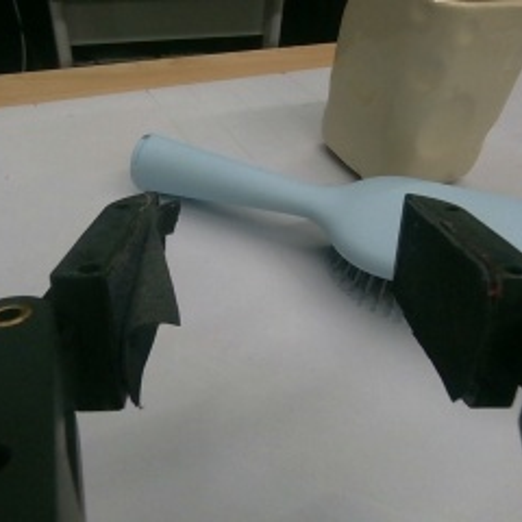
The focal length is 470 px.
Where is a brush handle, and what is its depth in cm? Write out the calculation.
Position in the image: (181, 170)
Edges: (132, 156), (315, 214)
Size in the image = sqrt((315 - 132)^2 + (214 - 156)^2) = 192 px
Real size ≈ 9.9 cm
Depth = focal length * real size / size in the image = 470 * 9.9 / 192 = 24.2 cm
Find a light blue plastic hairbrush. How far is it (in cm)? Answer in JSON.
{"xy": [353, 209], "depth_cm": 21.3}
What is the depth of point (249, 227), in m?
0.250
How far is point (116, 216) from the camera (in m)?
0.100
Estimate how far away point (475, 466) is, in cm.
16.8
